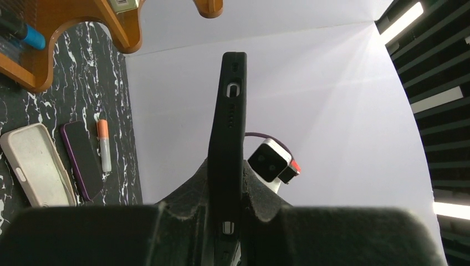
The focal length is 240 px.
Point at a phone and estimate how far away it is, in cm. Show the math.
Pixel: (87, 173)
Opposite edges: (69, 123), (95, 196)
Apparent size = sqrt((95 - 69)^2 + (196 - 123)^2) = 77 px
Real size: about 14.3 cm
Distance = focal length * real size / apparent size = 240 * 14.3 / 77 = 44.6 cm
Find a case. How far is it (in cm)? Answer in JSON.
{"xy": [26, 143], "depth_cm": 32.2}
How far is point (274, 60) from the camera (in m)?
0.87
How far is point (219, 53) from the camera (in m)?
0.89
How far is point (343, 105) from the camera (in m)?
0.84
